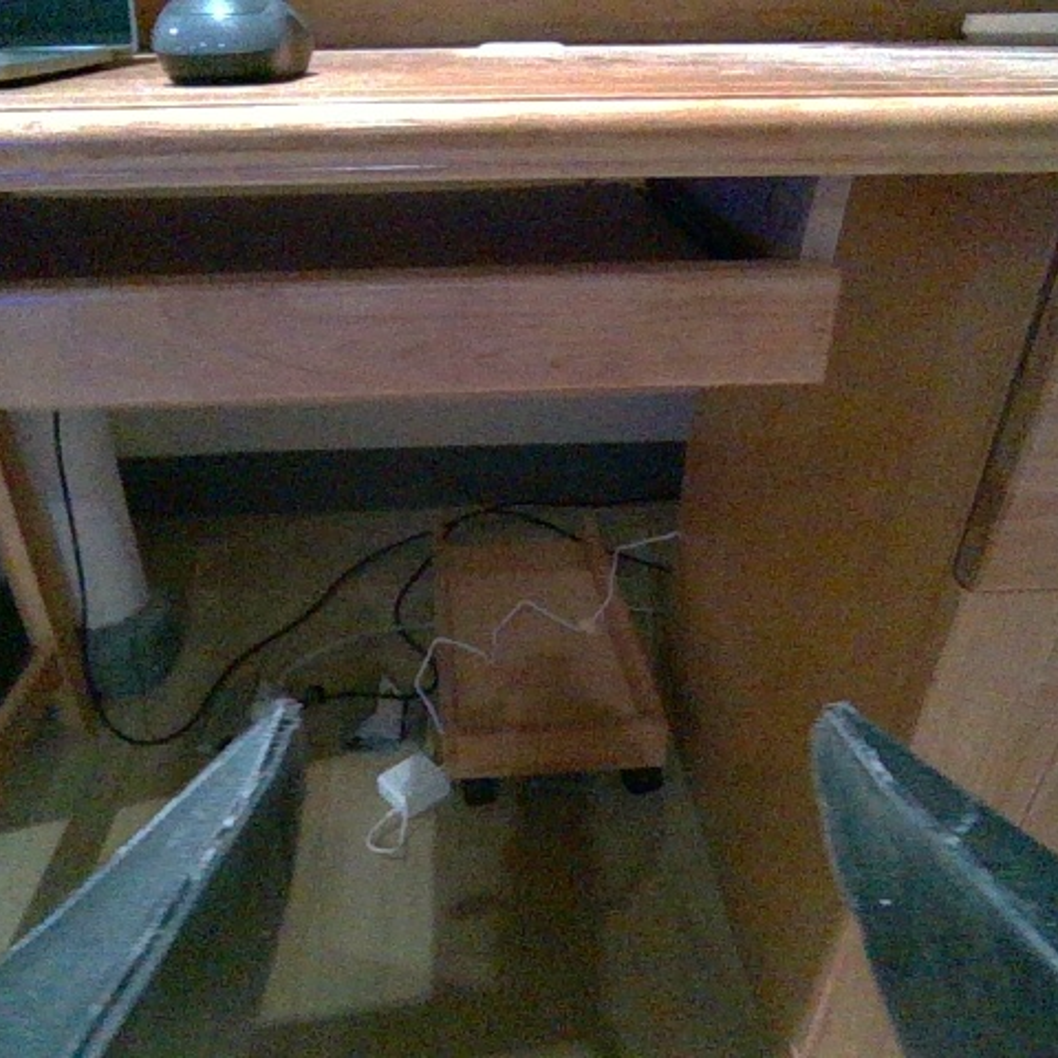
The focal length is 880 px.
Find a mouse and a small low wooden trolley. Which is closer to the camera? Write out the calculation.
Mouse: at (230, 38), depth ~ 36.1 cm
Small low wooden trolley: at (545, 662), depth ~ 118.2 cm
Depths: 36.1 < 118.2
Closer to the camera: mouse
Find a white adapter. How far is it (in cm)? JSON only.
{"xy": [413, 792], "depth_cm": 105.1}
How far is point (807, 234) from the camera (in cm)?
33.7
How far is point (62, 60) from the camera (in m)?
0.400
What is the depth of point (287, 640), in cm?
131.8
